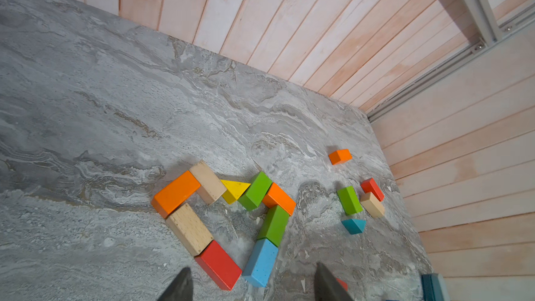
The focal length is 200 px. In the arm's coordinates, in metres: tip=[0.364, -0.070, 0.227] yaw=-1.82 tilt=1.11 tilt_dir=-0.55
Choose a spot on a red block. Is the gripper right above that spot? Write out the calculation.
Red block: at (221, 268)
Where the gripper would land: (167, 285)
Offset right in the image ≈ 0.060 m
Offset up in the image ≈ 0.017 m
Image right, in the arm's axes = (cos(yaw), sin(yaw)) = (cos(-1.82), sin(-1.82)) = (-0.247, -0.969)
Image up, in the arm's axes = (-sin(yaw), cos(yaw)) = (0.969, -0.247)
Move = offset right * image right + offset up * image up = 0.060 * (-0.247, -0.969) + 0.017 * (0.969, -0.247) = (0.002, -0.062) m
New position = tip + move = (0.364, -0.070) + (0.002, -0.062) = (0.366, -0.132) m
Distance to move = sqrt(0.002^2 + (-0.062)^2) = 0.062 m
Lined up (within 0.02 m)? 0.062 >= 0.02, so no
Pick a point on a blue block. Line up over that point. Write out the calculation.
Blue block: at (263, 254)
Where the gripper would land: (167, 285)
Offset right in the image ≈ 0.126 m
Offset up in the image ≈ 0.037 m
Image right, in the arm's axes = (cos(yaw), sin(yaw)) = (cos(-1.82), sin(-1.82)) = (-0.247, -0.969)
Image up, in the arm's axes = (-sin(yaw), cos(yaw)) = (0.969, -0.247)
Move = offset right * image right + offset up * image up = 0.126 * (-0.247, -0.969) + 0.037 * (0.969, -0.247) = (0.005, -0.131) m
New position = tip + move = (0.364, -0.070) + (0.005, -0.131) = (0.369, -0.201) m
Distance to move = sqrt(0.005^2 + (-0.131)^2) = 0.131 m
Lined up before moving (within 0.02 m)? 0.131 >= 0.02, so no
